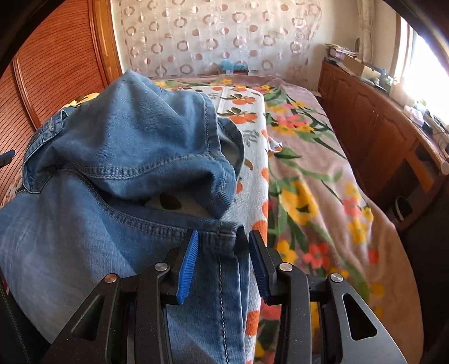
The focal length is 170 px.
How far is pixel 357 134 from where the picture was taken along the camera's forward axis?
1.045m

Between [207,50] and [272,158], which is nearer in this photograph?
[272,158]

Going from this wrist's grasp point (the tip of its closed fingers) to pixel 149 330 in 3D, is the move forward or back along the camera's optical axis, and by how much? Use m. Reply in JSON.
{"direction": "back", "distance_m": 0.088}

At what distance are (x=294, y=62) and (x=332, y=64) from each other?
1.432ft

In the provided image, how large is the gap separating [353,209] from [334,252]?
173mm

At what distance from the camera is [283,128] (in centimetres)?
73.6

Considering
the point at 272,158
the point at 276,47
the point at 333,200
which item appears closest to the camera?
the point at 333,200

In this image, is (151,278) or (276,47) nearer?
(151,278)

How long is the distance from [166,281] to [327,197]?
0.532m

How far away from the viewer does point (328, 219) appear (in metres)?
0.433

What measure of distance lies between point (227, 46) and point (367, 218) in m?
1.980

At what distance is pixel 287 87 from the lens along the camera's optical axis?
1.125 m

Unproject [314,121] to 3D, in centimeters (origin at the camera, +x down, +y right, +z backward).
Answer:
(-37.2, 47.9, -80.7)

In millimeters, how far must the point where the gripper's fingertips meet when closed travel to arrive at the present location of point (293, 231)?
341

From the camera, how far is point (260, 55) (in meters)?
1.468

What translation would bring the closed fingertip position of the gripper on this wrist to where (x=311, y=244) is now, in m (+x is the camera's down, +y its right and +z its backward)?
(0.093, 0.214, -0.258)

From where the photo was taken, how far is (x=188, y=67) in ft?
5.409

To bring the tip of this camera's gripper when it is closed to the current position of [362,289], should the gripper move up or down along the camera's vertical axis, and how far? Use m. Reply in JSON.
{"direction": "down", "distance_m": 0.199}

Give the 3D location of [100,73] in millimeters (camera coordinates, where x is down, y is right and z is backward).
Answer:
(-874, -915, -860)

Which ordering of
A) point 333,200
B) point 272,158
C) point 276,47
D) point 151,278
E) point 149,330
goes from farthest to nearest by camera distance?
point 276,47 → point 272,158 → point 333,200 → point 151,278 → point 149,330

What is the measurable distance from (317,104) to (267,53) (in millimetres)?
1019

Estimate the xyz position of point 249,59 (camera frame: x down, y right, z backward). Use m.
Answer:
(-1.438, 0.275, -1.526)

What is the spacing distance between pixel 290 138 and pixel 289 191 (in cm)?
29.8

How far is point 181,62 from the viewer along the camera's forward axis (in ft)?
5.267

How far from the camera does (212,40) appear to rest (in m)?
1.385

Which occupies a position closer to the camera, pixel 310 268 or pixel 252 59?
pixel 310 268

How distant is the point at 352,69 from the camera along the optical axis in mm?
945
